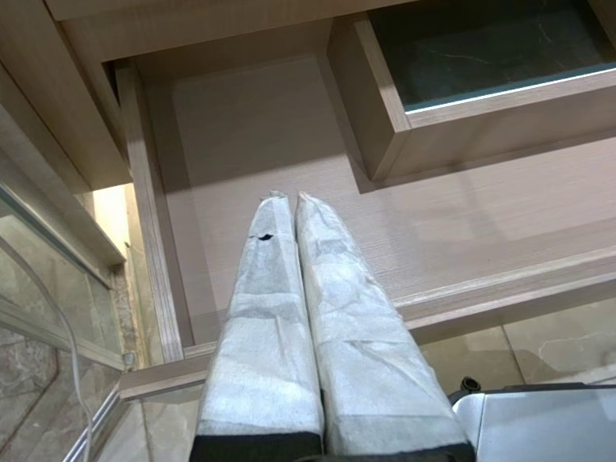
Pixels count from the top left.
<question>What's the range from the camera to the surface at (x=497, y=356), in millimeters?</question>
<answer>The camera is 811 millimeters from the surface at (x=497, y=356).</answer>
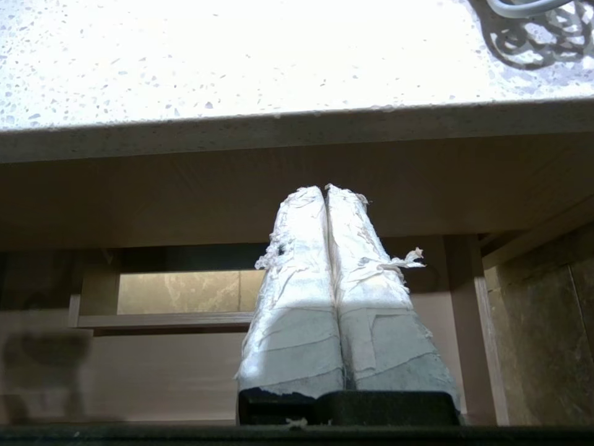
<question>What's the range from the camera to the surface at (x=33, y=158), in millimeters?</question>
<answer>The camera is 243 millimeters from the surface at (x=33, y=158).</answer>
